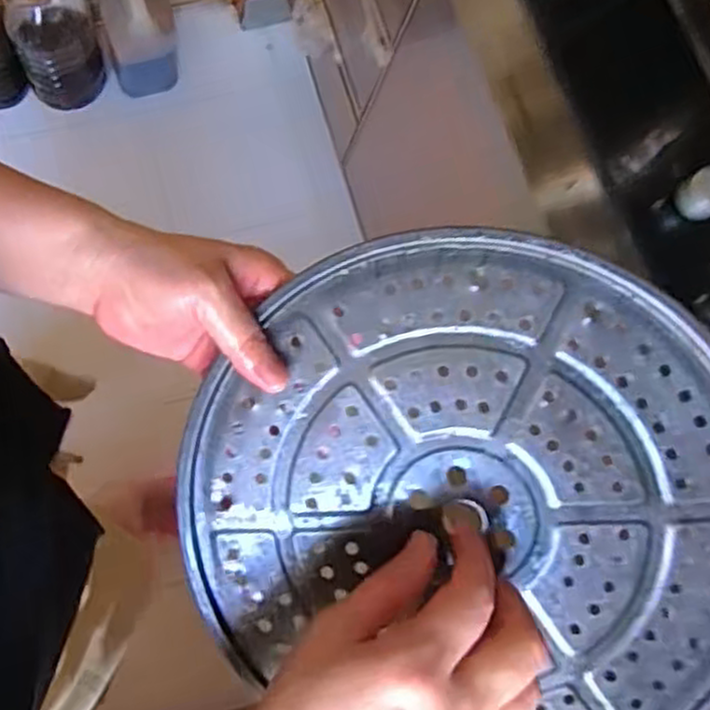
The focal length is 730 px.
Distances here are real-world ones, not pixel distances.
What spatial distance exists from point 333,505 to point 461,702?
0.331 feet

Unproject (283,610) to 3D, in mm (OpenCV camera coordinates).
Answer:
(-41, 128, 399)

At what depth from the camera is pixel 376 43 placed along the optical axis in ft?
3.166

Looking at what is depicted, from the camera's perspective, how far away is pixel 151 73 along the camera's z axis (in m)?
1.388

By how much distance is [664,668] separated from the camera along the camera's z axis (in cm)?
40.1

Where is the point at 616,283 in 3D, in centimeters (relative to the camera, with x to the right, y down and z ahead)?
(11.7, -3.6, 36.1)

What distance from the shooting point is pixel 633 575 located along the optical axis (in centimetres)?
39.2

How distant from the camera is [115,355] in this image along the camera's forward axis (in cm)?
118.3

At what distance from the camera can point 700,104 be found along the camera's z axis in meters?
0.945

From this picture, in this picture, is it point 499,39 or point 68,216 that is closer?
point 68,216

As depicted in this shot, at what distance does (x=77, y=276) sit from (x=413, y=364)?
17.4cm

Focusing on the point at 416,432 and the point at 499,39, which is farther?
the point at 499,39

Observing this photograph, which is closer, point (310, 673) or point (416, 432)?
point (310, 673)

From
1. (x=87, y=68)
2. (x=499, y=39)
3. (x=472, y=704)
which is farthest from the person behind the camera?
(x=87, y=68)

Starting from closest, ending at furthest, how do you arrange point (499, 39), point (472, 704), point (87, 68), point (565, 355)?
point (472, 704)
point (565, 355)
point (499, 39)
point (87, 68)

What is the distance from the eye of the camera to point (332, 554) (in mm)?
394

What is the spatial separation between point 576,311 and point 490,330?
0.129 feet

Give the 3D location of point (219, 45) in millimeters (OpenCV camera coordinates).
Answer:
(-288, -667, 1459)

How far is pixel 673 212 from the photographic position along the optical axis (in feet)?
2.309

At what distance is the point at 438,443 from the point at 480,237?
102mm

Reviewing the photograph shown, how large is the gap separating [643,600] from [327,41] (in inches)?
41.04

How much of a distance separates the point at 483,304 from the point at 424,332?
0.101 feet

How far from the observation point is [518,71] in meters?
1.031
